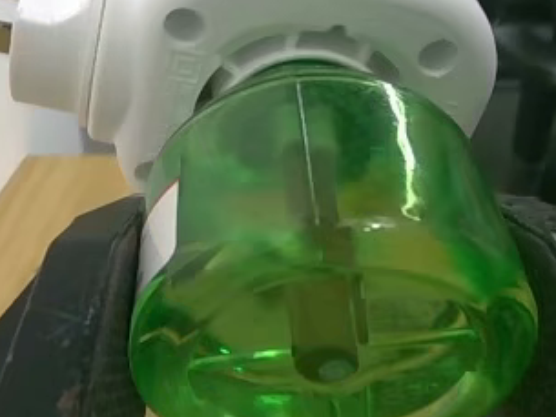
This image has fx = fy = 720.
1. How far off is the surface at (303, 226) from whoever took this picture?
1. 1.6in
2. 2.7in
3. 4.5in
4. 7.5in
2. 2.7in
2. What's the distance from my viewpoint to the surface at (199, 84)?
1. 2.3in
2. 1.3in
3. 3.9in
3. 3.9in
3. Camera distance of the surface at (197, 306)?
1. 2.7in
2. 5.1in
1. 2.7in
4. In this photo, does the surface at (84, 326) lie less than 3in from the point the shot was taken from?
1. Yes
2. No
1. Yes
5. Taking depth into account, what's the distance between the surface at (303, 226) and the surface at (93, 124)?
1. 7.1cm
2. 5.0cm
2. 5.0cm
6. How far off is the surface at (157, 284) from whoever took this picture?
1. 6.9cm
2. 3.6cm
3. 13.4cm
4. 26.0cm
1. 6.9cm
